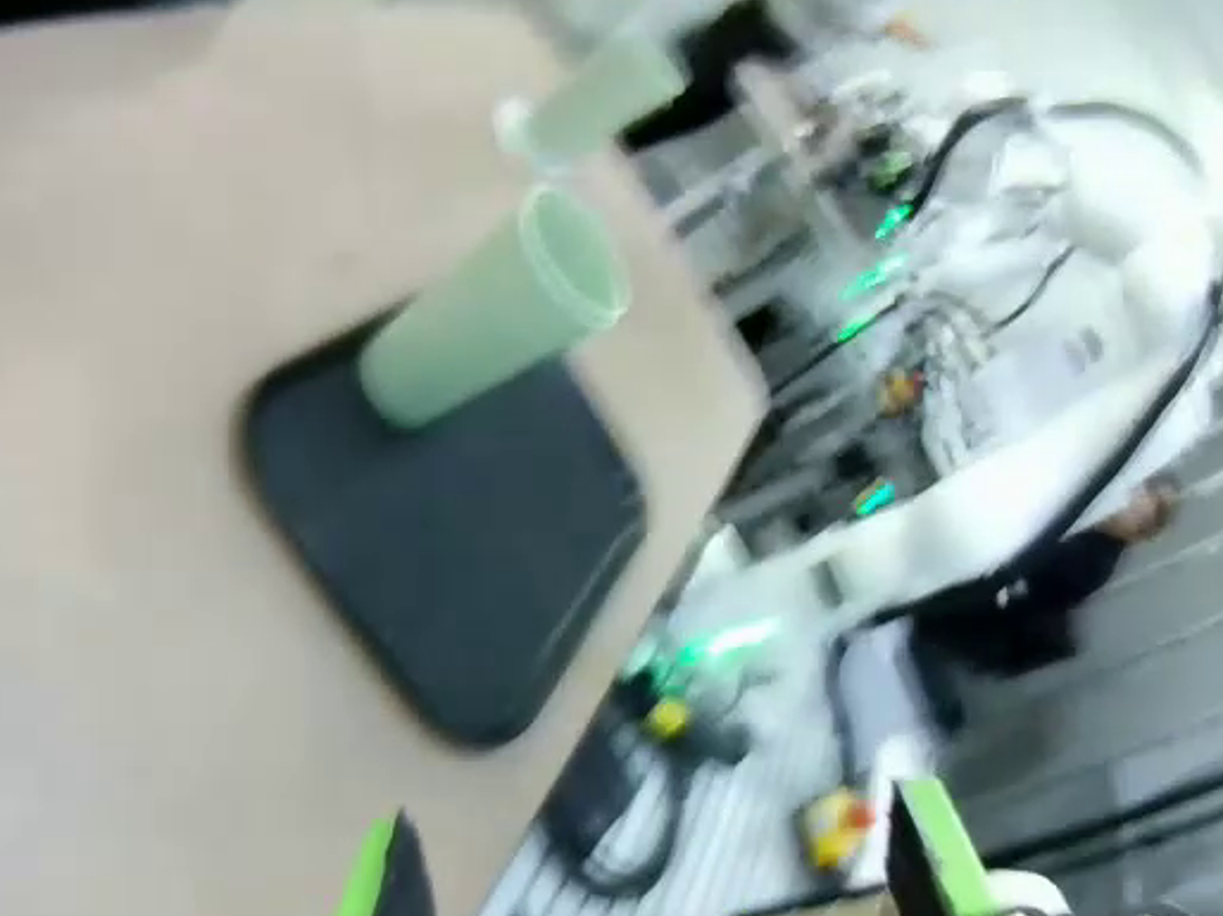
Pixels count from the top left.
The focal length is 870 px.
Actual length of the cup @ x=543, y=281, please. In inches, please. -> 7.2
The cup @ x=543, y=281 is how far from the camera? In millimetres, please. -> 442
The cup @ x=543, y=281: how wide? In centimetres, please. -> 7.0
